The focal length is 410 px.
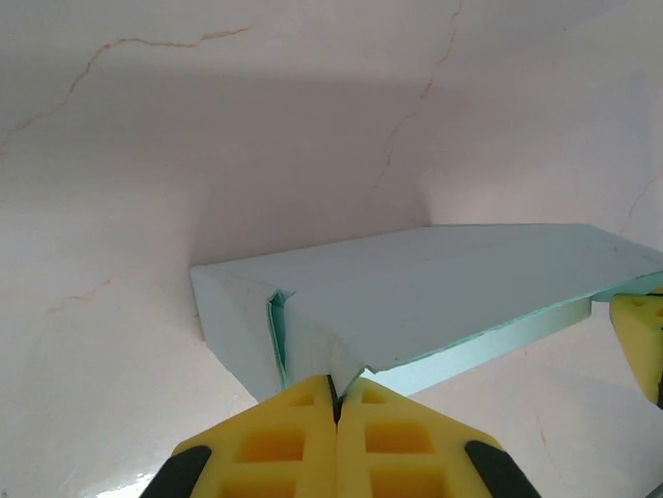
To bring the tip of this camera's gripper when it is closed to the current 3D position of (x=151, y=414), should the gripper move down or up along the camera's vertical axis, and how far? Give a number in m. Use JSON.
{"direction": "down", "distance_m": 0.043}

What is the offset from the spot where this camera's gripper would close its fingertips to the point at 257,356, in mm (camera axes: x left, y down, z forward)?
(27, 1, 43)

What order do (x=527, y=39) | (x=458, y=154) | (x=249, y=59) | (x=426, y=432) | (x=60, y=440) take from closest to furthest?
(x=426, y=432) → (x=60, y=440) → (x=249, y=59) → (x=458, y=154) → (x=527, y=39)

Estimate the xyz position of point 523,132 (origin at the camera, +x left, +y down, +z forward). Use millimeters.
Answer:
(-148, -90, 313)

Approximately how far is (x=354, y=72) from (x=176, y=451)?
0.23 meters

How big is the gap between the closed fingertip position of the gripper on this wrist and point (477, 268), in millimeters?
72

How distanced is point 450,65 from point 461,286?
20.9 centimetres

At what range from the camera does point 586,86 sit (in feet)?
1.16

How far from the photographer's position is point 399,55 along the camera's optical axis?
256 mm

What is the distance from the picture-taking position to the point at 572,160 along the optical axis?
343 mm

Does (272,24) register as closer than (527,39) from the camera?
Yes

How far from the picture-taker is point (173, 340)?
193 millimetres

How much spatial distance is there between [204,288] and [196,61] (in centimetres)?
11.1

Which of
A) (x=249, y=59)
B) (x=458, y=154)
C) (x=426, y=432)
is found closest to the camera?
(x=426, y=432)

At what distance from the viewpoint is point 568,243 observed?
171 millimetres

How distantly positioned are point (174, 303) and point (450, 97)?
21.8 cm

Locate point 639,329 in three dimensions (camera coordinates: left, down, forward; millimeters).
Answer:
(-116, 31, 152)

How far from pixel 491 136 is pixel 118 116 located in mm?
242

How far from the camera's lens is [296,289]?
12.1cm

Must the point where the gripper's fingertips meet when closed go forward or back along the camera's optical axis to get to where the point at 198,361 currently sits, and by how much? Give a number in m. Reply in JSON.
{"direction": "forward", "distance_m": 0.105}

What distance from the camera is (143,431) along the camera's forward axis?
187 mm

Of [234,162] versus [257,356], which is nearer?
[257,356]

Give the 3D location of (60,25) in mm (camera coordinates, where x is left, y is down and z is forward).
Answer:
(115, -94, 171)

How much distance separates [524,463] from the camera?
31.6cm

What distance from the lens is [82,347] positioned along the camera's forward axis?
17.6cm

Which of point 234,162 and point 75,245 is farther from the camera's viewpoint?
point 234,162
